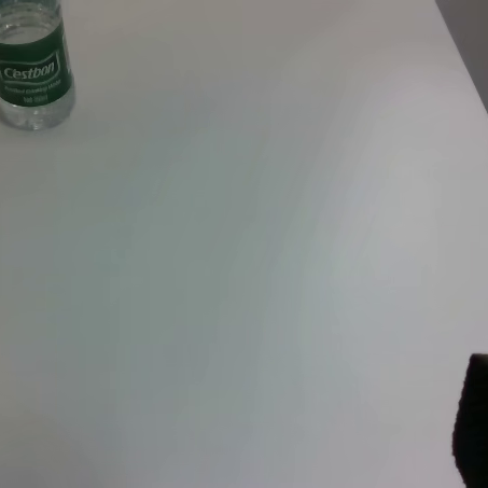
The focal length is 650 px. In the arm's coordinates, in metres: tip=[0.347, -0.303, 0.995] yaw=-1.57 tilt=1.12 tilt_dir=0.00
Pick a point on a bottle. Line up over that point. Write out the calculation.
Bottle: pixel (26, 66)
Going straight down, the gripper lands: below the picture
Offset right in the picture ≈ -0.090 m
Offset up in the picture ≈ 0.329 m
Picture right, in the arm's axes = (cos(yaw), sin(yaw)) = (cos(-1.57), sin(-1.57)) = (0.001, -1.000)
Picture up, in the arm's axes = (-sin(yaw), cos(yaw)) = (1.000, 0.001)
Move = offset right × picture right + offset up × picture up = -0.090 × (0.001, -1.000) + 0.329 × (1.000, 0.001) = (0.329, 0.090) m
New position = tip + move = (0.347, -0.303) + (0.329, 0.090) = (0.676, -0.213) m
Length of the move = √(0.329² + 0.090²) = 0.341 m
Lined up to begin with (within 0.02 m)? 0.341 ≥ 0.02, so no
